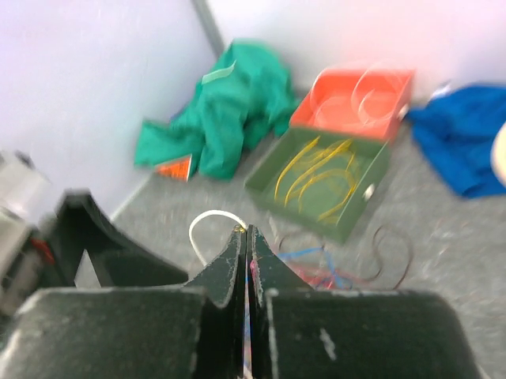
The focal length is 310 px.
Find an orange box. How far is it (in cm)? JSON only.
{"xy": [364, 103], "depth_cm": 68.3}
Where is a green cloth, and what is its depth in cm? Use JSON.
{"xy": [243, 100], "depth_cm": 64.1}
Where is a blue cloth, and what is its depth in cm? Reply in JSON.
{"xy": [455, 129], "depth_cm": 51.4}
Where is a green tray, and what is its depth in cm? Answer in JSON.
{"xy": [326, 193], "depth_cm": 56.7}
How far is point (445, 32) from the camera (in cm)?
54.8
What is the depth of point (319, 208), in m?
0.550
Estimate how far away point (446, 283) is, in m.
0.409
